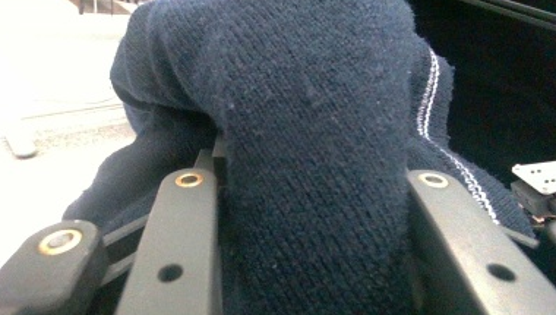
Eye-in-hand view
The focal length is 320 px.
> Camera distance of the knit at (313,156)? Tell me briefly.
About 72 mm.
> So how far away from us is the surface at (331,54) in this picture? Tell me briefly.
The surface at (331,54) sits about 76 mm away.
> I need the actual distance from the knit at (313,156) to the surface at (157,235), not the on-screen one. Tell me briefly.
The distance is about 37 mm.
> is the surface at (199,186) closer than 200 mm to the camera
yes
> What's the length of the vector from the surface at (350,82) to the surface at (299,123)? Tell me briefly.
roughly 15 mm
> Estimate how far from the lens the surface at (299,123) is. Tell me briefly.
74 mm from the camera.
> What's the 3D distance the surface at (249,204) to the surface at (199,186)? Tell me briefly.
I'd say 13 mm.
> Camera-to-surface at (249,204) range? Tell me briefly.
The camera is 75 mm from the surface at (249,204).
